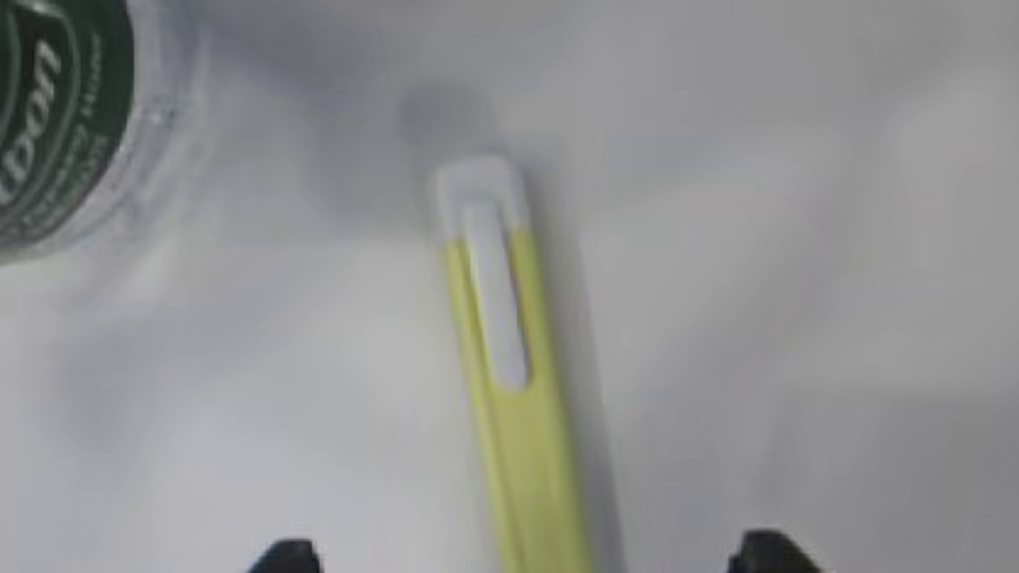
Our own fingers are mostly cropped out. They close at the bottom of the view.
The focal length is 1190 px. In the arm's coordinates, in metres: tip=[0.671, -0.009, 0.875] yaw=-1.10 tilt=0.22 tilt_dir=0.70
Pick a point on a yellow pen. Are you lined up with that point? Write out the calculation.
Yellow pen: pixel (483, 208)
Where the gripper would land: (531, 387)
Offset right in the picture ≈ -0.008 m
Offset up in the picture ≈ 0.028 m
Picture right, in the arm's axes = (cos(yaw), sin(yaw)) = (cos(-1.10), sin(-1.10)) = (0.454, -0.891)
Picture up, in the arm's axes = (-sin(yaw), cos(yaw)) = (0.891, 0.454)
Move = offset right * picture right + offset up * picture up = -0.008 * (0.454, -0.891) + 0.028 * (0.891, 0.454) = (0.021, 0.020) m
Goal = tip + move = (0.671, -0.009) + (0.021, 0.020) = (0.692, 0.011) m
Distance to move = sqrt(0.021^2 + 0.020^2) = 0.029 m
Lined up (within 0.02 m)? 0.029 >= 0.02, so no
